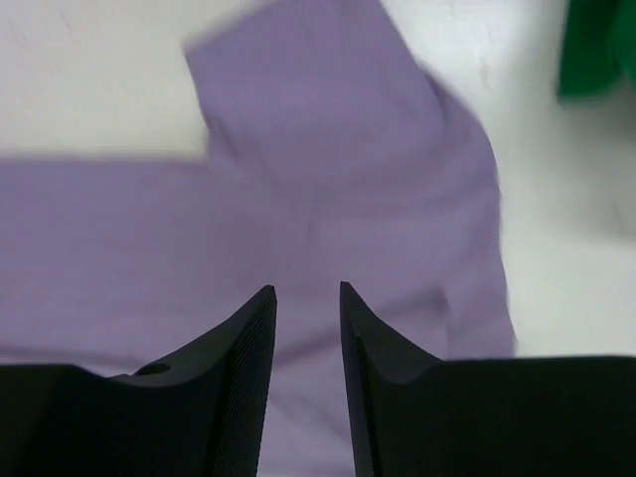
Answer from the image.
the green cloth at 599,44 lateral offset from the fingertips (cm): right by 18.7
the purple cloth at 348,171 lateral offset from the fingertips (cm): right by 2.8
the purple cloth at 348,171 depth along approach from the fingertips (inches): 6.0
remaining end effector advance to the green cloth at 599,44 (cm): 17.6
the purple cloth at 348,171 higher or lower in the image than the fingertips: higher
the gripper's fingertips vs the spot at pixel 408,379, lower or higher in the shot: higher
